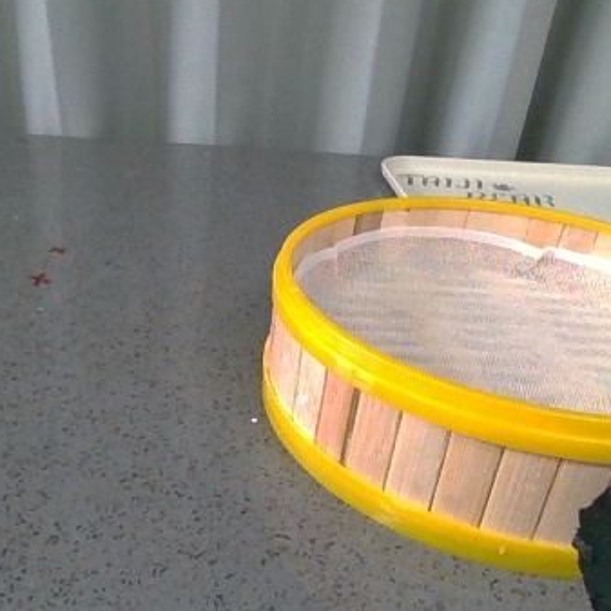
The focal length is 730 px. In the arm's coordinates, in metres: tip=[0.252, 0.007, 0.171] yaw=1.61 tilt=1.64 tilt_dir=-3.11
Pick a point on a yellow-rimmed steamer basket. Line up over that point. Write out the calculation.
Yellow-rimmed steamer basket: at (533, 321)
Going straight down, the gripper lands: below the picture
Error right in the picture ≈ 0.162 m
Error up in the picture ≈ 0.258 m
Picture right, in the arm's axes = (cos(yaw), sin(yaw)) = (cos(1.61), sin(1.61)) = (-0.039, 0.999)
Picture up, in the arm's axes = (-sin(yaw), cos(yaw)) = (-0.999, -0.039)
Move = error right · picture right + error up · picture up = 0.162 · (-0.039, 0.999) + 0.258 · (-0.999, -0.039) = (-0.264, 0.152) m
Target = tip + move = (0.252, 0.007) + (-0.264, 0.152) = (-0.012, 0.159) m
Length of the move = √((-0.264)² + 0.152²) = 0.305 m
Lined up before the move (within 0.02 m)? 0.305 ≥ 0.02, so no
